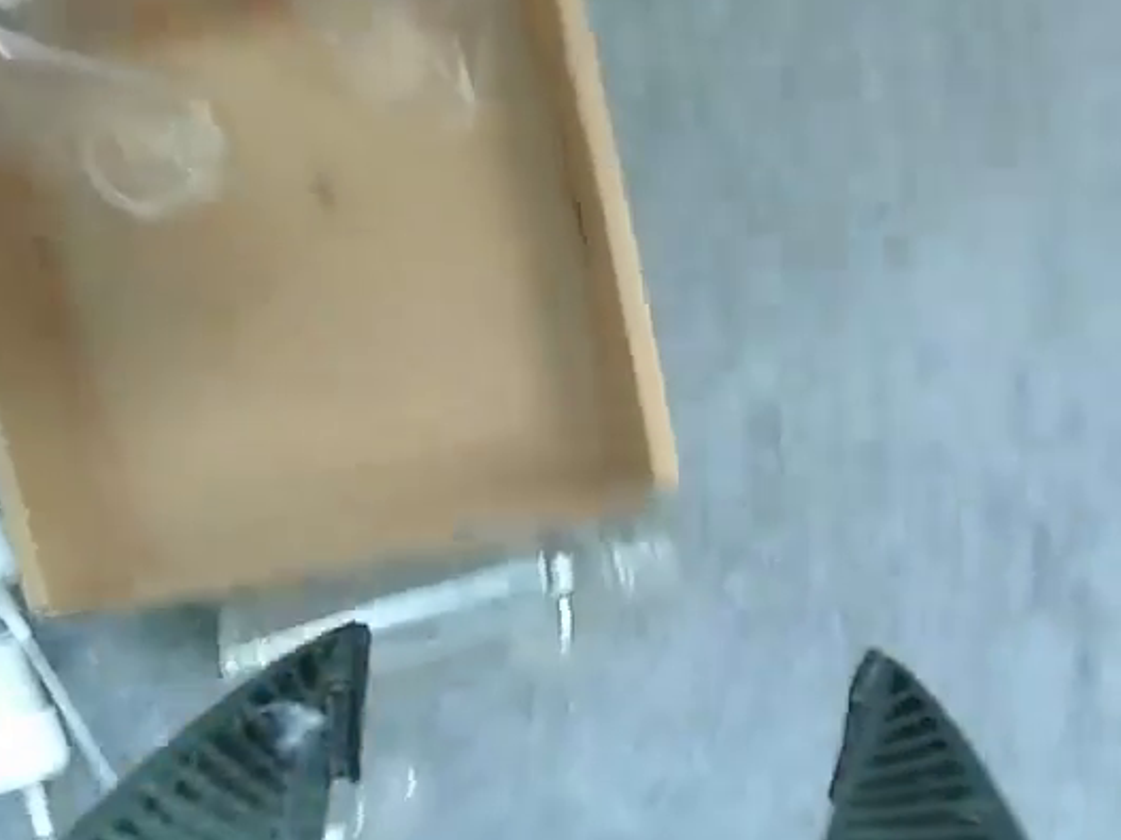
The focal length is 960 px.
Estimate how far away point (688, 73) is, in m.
0.242
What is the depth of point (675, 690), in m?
0.250
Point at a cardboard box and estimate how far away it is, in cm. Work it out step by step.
Position in the image: (381, 356)
Edge pixels: (245, 22), (346, 568)
Span in pixels = √((346 - 245)² + (568 - 22)²) = 555 px
Actual span ≈ 14.8 cm
Depth = focal length · actual span / span in pixels = 960 · 14.8 / 555 = 25.6 cm
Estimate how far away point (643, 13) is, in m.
0.243
